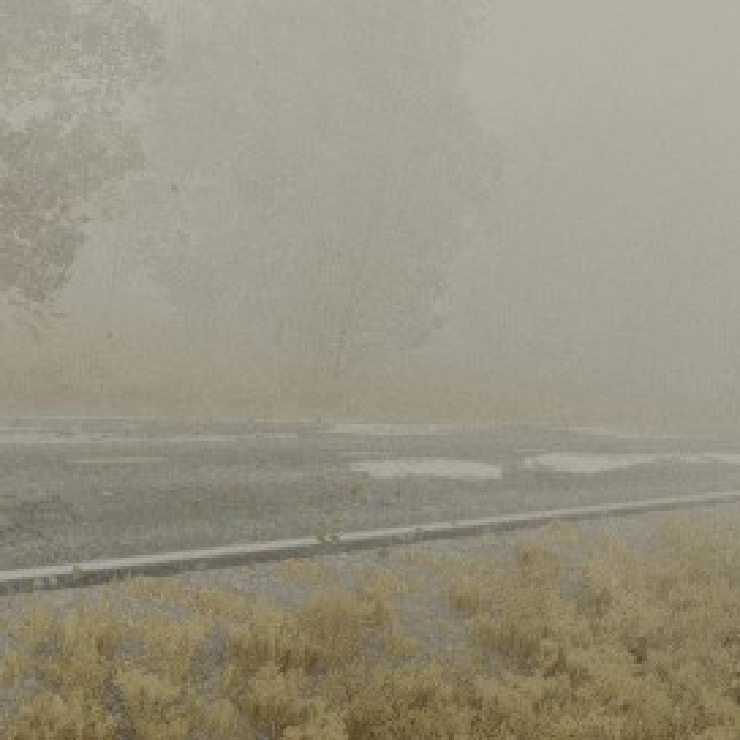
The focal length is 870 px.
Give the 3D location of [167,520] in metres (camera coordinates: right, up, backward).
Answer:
(-2.45, -1.84, -10.94)

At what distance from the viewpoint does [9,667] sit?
23.4 feet

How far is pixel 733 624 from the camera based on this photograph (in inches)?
411

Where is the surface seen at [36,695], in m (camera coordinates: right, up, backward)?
(-2.51, -2.47, -6.90)

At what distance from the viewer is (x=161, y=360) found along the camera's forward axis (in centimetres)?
2625

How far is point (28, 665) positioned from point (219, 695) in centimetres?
156

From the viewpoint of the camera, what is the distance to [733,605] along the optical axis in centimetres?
1107

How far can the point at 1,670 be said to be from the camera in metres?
7.04

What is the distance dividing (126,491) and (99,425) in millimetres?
4384

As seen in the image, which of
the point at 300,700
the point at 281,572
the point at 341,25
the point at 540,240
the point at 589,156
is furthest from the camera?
the point at 589,156

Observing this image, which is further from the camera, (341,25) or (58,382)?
(341,25)

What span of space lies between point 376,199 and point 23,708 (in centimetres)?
2202

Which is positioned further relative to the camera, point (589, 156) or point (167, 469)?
point (589, 156)

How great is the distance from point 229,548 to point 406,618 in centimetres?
234

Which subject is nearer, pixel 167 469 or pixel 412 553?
pixel 412 553

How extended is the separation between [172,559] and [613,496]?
976 centimetres

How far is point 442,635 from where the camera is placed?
30.1ft

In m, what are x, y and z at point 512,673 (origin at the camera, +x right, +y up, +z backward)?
(1.41, -2.92, -8.40)

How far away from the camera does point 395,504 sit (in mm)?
13420

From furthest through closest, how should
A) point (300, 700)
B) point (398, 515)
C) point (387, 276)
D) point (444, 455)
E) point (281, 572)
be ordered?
point (387, 276) > point (444, 455) > point (398, 515) > point (281, 572) > point (300, 700)
